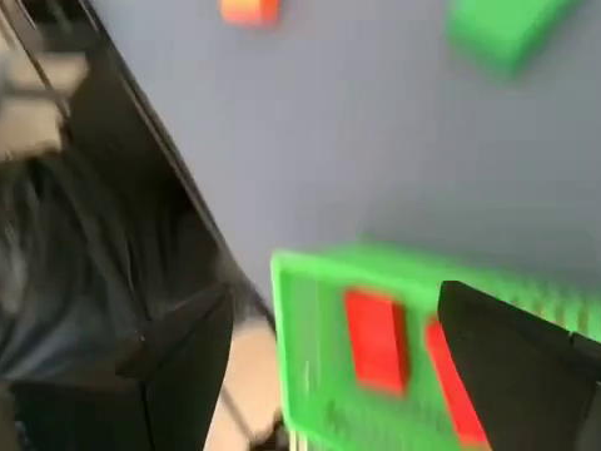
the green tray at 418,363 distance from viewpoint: 0.208 m.
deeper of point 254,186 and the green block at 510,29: Point 254,186.
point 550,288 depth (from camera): 0.163 m.
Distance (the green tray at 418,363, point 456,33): 0.154 m.
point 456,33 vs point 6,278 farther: Point 6,278.
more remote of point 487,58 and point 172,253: Point 172,253.
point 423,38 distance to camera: 0.166 m.
